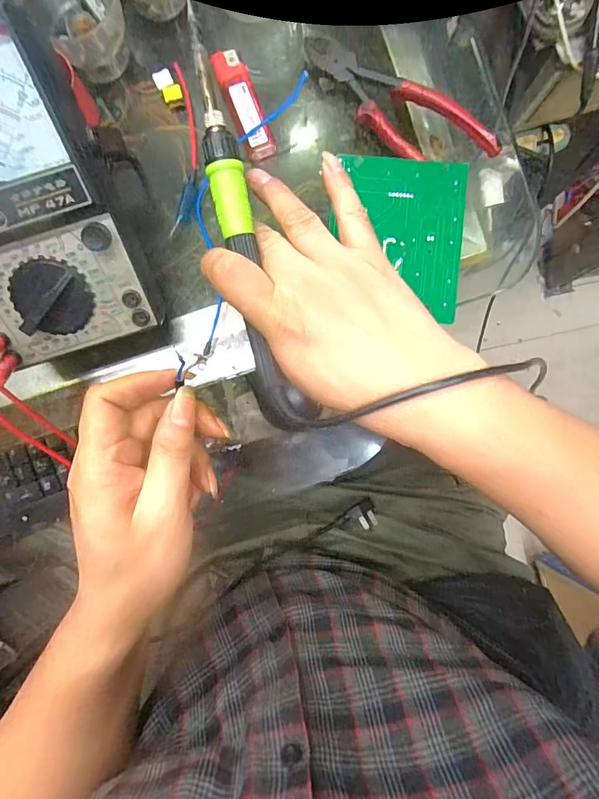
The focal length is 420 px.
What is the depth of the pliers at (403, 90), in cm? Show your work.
Opposite edges: (305, 54), (501, 152)
Real size across the line of sight ≈ 15.7 cm
Size in the image = √((501 − 305)² + (152 − 54)²) = 219 px
Distance from the camera = focal length × real size / size in the image = 420 × 15.7 / 219 = 30.1 cm
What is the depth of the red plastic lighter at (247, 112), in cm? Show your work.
Opposite edges: (222, 51), (265, 160)
Real size across the line of sight ≈ 8.7 cm
Size in the image = √((265 − 222)² + (160 − 51)²) = 117 px
Distance from the camera = focal length × real size / size in the image = 420 × 8.7 / 117 = 31.2 cm
